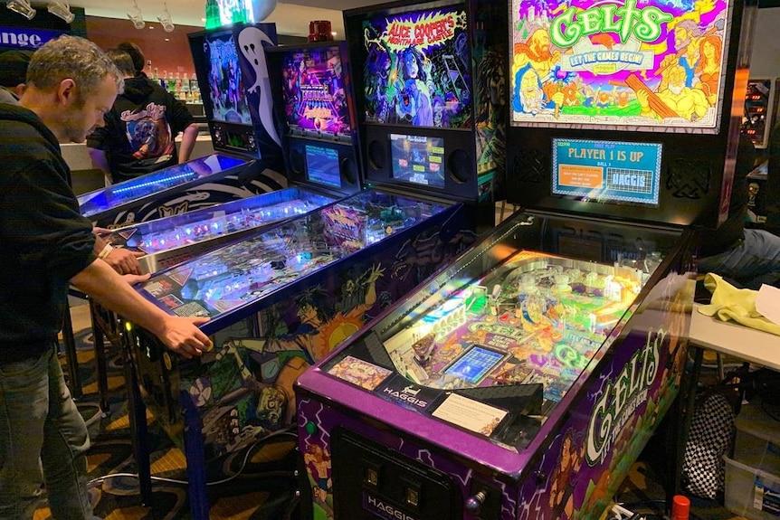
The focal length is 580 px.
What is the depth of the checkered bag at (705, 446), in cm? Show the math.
Opposite edges: (719, 393), (698, 497)
Physical span ~ 39.2 cm
Span in the image = sqrt((719 - 698)**2 + (497 - 393)**2) = 106 px
Distance = focal length * physical span / span in the image = 580 * 39.2 / 106 = 214.5 cm
